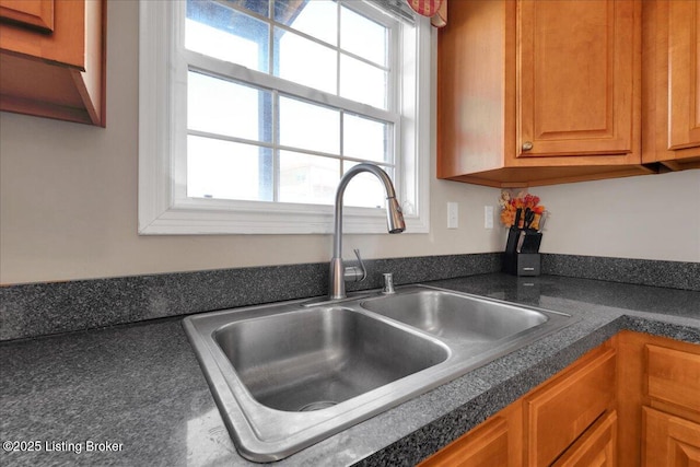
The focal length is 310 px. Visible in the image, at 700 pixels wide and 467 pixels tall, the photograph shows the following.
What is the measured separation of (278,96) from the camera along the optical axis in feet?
3.62

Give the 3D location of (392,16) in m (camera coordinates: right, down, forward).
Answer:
(0.18, -0.93, 1.32)

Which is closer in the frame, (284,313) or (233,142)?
(284,313)

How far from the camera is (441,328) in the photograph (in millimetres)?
1092

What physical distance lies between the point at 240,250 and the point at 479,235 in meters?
1.18

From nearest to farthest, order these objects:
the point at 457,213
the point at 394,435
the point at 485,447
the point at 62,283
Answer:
1. the point at 394,435
2. the point at 485,447
3. the point at 62,283
4. the point at 457,213

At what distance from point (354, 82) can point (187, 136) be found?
0.74 meters

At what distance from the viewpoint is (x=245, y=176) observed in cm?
105

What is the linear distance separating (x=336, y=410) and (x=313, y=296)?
644 mm

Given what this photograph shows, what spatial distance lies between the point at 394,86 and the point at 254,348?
1.24 metres

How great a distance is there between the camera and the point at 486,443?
0.47 metres

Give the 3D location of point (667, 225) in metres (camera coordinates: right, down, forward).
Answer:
(1.31, -0.03, 1.26)

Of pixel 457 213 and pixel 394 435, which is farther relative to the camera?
pixel 457 213

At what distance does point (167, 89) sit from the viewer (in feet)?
2.75

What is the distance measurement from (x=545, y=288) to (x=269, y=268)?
1053mm

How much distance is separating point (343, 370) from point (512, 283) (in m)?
0.85

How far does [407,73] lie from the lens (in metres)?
1.39

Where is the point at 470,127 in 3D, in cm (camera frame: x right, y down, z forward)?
(51, -45, 129)

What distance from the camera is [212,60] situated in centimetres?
96

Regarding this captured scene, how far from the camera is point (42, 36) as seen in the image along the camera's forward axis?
1.28 ft

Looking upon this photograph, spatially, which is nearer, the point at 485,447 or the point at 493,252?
the point at 485,447

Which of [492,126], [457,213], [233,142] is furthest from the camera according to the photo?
[457,213]

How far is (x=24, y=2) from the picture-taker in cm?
37
